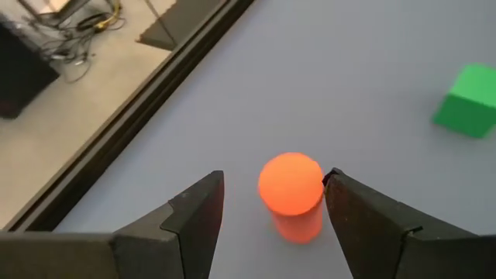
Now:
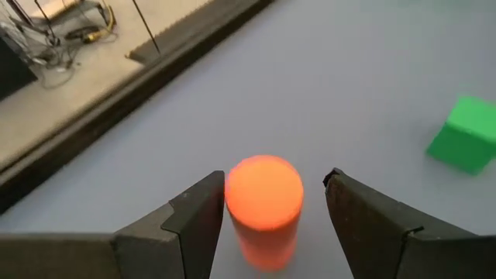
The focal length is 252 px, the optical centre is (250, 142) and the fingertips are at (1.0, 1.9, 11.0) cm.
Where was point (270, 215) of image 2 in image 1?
[297, 202]
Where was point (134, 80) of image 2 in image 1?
[157, 77]
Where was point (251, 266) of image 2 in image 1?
[286, 241]
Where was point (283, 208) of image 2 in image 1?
[307, 196]
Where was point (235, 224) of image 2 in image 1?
[270, 211]
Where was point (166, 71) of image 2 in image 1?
[183, 65]
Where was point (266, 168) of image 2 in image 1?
[290, 163]
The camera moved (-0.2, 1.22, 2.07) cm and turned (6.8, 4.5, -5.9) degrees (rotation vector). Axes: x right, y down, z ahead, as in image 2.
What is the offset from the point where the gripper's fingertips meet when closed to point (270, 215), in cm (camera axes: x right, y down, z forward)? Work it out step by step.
In image 1: (297, 202)
Lens distortion: too large to triangulate
Depth ≈ 9.2 cm
Right of the camera = (x - centre x) × depth / focal length = (270 - 250) × 9.2 / 252 = 0.7 cm
Down from the camera = (y - centre y) × depth / focal length = (215 - 142) × 9.2 / 252 = 2.7 cm
From the fingertips = (right, down, depth) - fingertips = (0.7, 2.7, 9.2) - (1.0, 1.9, 11.0) = (-0.3, 0.8, -1.8) cm
Between the fingers? yes
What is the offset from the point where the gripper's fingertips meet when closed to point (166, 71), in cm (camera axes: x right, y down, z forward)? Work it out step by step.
In image 1: (183, 65)
Lens distortion: small
Corrected for the turn = (183, 65) rotated by (-6.8, -4.5, 5.9) degrees = (171, 88)
Disparity in y = 88 - 71 = 17 px
Pixels from centre = 88 - 142 = -54 px
Depth = (focal length × move down - pixels from centre × move ahead) / disparity = (252 × 1.22 - (-54) × 2.07) / 17 = (307.44 - (-111.78)) / 17 = 419.22 / 17 = 24.7 cm
Right of the camera = (x - centre x) × depth / focal length = (166 - 250) × 24.7 / 252 = -8.2 cm
Down from the camera = (y - centre y) × depth / focal length = (71 - 142) × 24.7 / 252 = -7.0 cm
From the fingertips = (right, down, depth) - fingertips = (-8.2, -7.0, 24.7) - (1.0, 1.9, 11.0) = (-9.2, -8.9, 13.7) cm
Between the fingers? no
